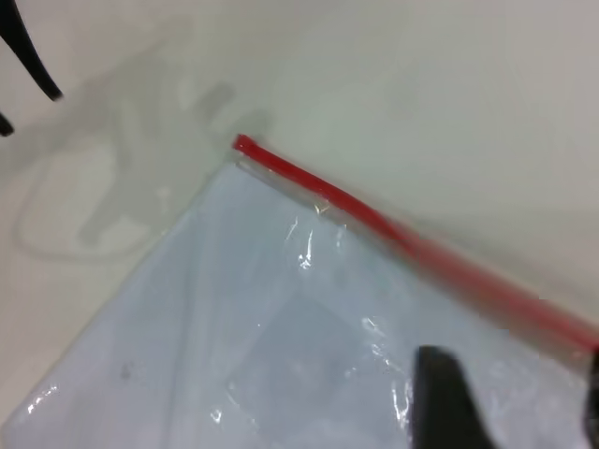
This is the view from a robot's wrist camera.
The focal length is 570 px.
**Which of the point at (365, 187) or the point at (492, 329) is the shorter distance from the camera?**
The point at (492, 329).

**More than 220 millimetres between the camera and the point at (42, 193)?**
Yes.

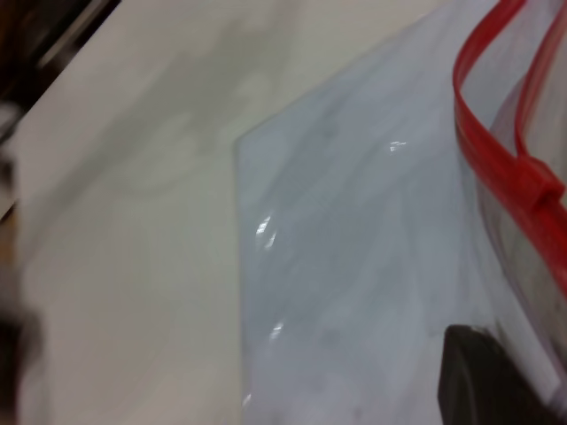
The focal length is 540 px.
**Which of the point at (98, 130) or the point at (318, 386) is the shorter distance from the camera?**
The point at (318, 386).

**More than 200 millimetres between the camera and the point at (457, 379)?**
No.

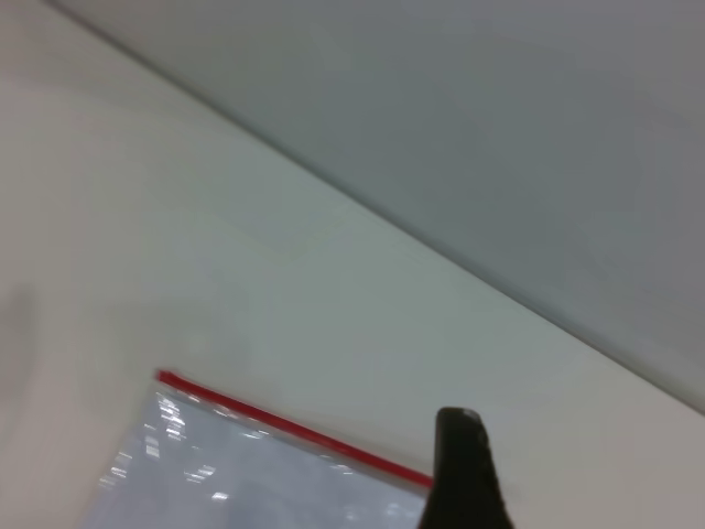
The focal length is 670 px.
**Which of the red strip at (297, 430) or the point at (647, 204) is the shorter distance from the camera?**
The point at (647, 204).

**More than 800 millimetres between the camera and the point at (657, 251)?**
No.

